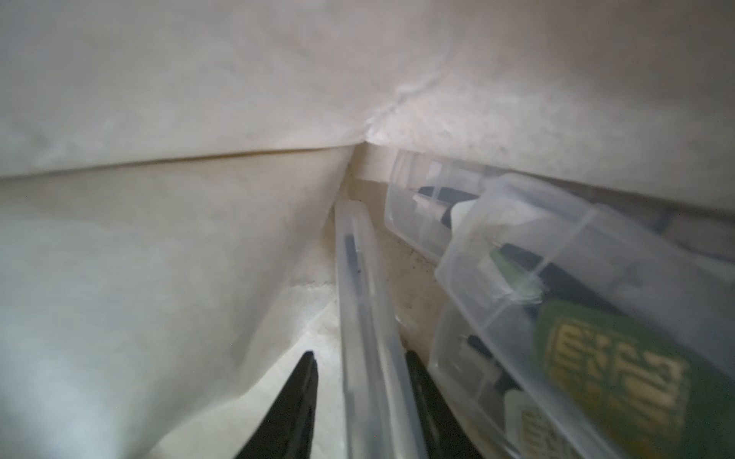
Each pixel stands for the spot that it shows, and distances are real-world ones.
Pixel (56,328) and pixel (331,318) are 104 millimetres apart.
Looking at pixel (373,387) and pixel (56,328), the camera sits closer to pixel (56,328).
Pixel (146,218) appears at a camera distance of 61 millimetres.
Going straight from pixel (429,432) to pixel (146,218) covers 89 millimetres.
In camera coordinates, pixel (427,401) has a depth of 75 millimetres.
Of pixel (331,318) and pixel (141,214), the one sitting further away is pixel (331,318).
Pixel (429,432) lies at roughly 71 millimetres from the camera.
